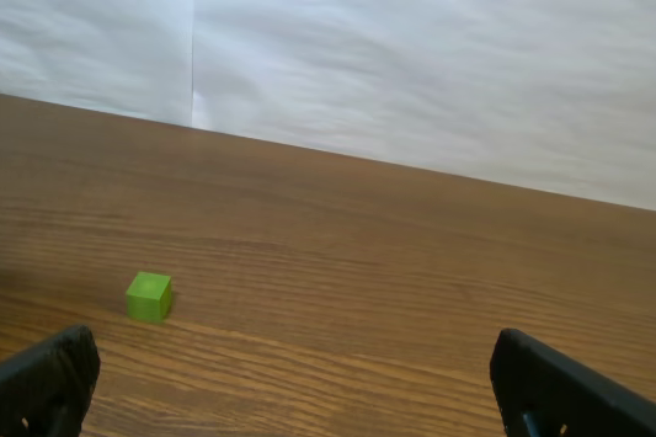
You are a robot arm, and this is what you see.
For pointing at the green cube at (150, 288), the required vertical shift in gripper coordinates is down.
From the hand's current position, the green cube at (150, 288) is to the left.
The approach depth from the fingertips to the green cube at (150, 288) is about 17.5 cm.
